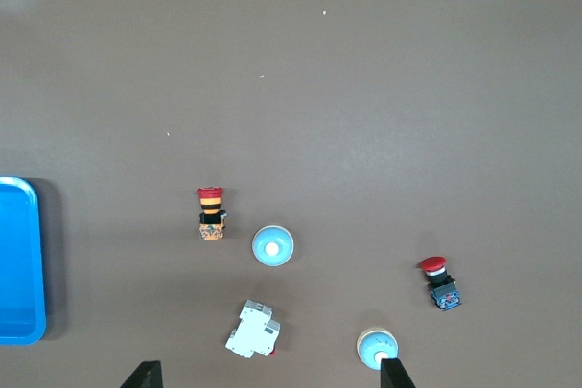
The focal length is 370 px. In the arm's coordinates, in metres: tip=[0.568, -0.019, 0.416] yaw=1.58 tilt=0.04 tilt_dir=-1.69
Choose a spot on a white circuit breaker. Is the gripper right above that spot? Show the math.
White circuit breaker: pixel (256, 334)
Going straight down, the gripper lands at: (296, 239)
Gap right in the picture ≈ -0.061 m
Gap up in the picture ≈ -0.142 m
Picture right, in the arm's axes = (cos(yaw), sin(yaw)) = (cos(1.58), sin(1.58)) = (-0.009, 1.000)
Picture up, in the arm's axes = (-sin(yaw), cos(yaw)) = (-1.000, -0.009)
Move = gap right · picture right + gap up · picture up = -0.061 · (-0.009, 1.000) + (-0.142) · (-1.000, -0.009) = (0.143, -0.060) m
Goal = tip + move = (0.568, -0.019) + (0.143, -0.060) = (0.711, -0.079) m
Distance to move = √(0.143² + (-0.060)²) = 0.155 m
Lined up (within 0.02 m)? 0.155 ≥ 0.02, so no
